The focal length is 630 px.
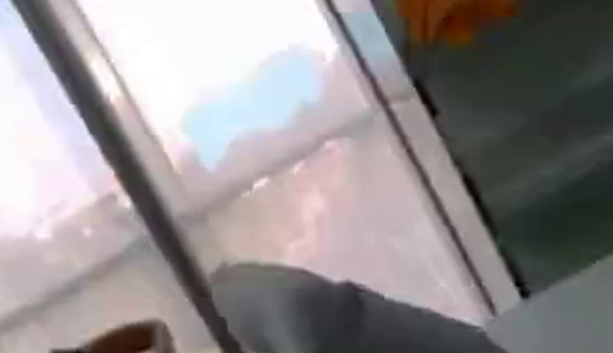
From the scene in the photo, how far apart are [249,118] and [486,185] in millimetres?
706

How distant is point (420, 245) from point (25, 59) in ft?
3.95

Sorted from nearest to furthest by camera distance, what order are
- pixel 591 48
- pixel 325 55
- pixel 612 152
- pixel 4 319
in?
pixel 612 152 → pixel 591 48 → pixel 325 55 → pixel 4 319

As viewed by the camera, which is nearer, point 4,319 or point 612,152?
point 612,152

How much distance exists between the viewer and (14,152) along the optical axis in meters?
1.75

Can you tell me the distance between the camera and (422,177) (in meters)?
1.55

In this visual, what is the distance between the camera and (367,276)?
1754mm

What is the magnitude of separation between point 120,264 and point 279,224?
0.49 m

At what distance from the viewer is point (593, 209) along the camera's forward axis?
1.48 m

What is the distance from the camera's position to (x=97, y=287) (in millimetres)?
1812

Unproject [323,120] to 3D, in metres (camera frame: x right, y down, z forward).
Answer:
(0.041, -0.146, 1.691)

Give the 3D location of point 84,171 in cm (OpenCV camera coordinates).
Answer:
(-63.7, -1.3, 175.4)

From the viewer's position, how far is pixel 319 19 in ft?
5.39

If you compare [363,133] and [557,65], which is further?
[363,133]

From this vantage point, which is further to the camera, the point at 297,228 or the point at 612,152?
the point at 297,228

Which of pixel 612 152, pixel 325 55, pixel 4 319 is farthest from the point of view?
pixel 4 319

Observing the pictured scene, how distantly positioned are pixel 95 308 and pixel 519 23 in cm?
137.8

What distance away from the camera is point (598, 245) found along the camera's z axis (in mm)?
1498

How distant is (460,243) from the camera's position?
1707 millimetres

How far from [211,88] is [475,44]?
68.0 centimetres

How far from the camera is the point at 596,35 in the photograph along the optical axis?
4.815 feet

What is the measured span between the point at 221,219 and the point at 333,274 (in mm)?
351

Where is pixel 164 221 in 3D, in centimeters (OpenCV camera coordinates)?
(-40.9, 12.8, 176.1)
